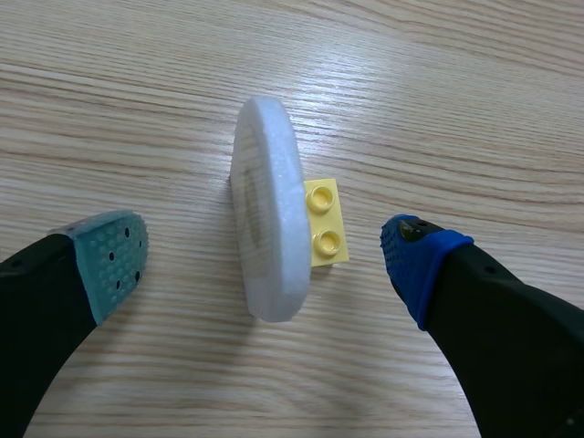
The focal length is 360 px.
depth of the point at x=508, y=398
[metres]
Approximately 0.073 m

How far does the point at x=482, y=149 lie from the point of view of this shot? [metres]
Approximately 0.187 m

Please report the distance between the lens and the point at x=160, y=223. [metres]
Approximately 0.147 m

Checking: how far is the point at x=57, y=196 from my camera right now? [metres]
Approximately 0.140 m

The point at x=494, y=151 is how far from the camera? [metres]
Approximately 0.188 m

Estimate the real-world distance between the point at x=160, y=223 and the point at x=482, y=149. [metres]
Approximately 0.163 m

